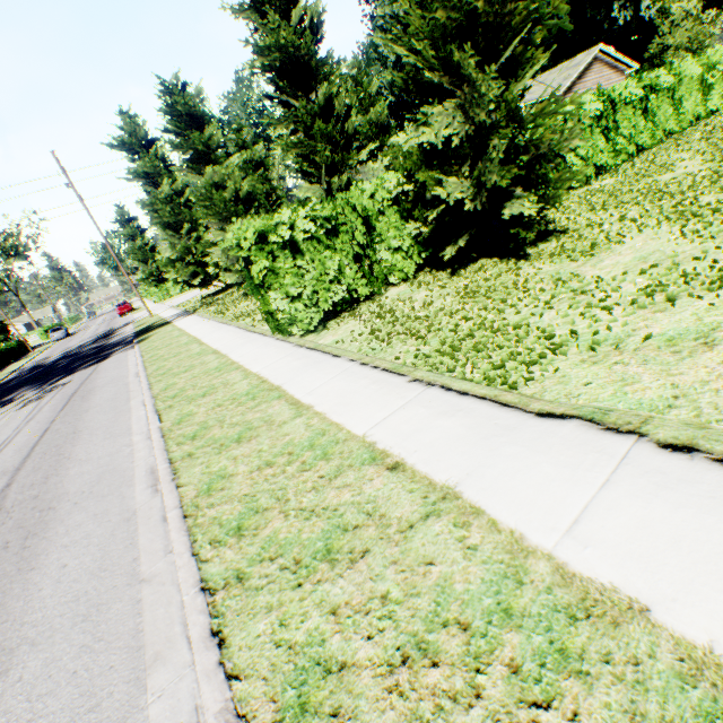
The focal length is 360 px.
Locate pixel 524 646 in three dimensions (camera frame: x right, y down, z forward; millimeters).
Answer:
(845, 1476, 1871)

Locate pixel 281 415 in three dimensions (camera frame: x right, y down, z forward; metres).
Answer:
(-1.15, 0.78, 5.23)

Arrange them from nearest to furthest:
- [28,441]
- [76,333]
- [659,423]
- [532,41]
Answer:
[659,423] → [532,41] → [28,441] → [76,333]

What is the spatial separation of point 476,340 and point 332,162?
1336cm

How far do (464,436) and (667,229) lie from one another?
664 centimetres

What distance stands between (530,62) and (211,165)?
1352cm

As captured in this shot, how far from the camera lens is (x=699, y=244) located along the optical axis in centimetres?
572

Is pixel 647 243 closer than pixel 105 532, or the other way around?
pixel 105 532

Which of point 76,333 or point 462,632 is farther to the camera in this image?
point 76,333

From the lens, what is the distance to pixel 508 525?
2.50 m

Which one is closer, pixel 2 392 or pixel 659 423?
pixel 659 423

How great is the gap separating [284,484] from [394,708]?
7.32 ft

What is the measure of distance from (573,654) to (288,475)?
110 inches

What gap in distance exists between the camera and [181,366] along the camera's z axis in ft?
33.1

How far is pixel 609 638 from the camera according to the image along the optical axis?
5.85 feet

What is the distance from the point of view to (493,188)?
840cm

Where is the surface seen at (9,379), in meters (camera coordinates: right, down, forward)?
(-24.40, 1.21, 25.06)

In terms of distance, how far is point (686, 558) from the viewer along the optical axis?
6.46ft

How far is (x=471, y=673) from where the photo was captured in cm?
185

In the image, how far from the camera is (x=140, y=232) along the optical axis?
152 ft

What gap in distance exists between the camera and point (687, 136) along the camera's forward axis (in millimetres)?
16094

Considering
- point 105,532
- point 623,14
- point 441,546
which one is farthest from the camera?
point 623,14

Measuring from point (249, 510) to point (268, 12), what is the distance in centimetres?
1717
